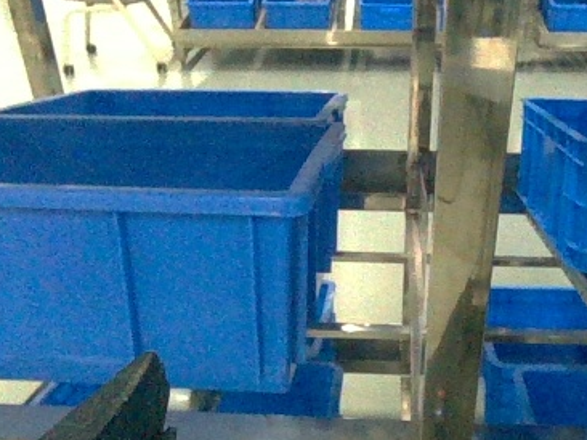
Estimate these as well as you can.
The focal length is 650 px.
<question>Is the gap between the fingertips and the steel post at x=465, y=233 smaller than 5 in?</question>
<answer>nope</answer>
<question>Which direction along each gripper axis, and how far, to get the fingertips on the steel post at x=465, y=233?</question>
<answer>1.6 in to the right, 5.0 in down, 10.0 in forward</answer>
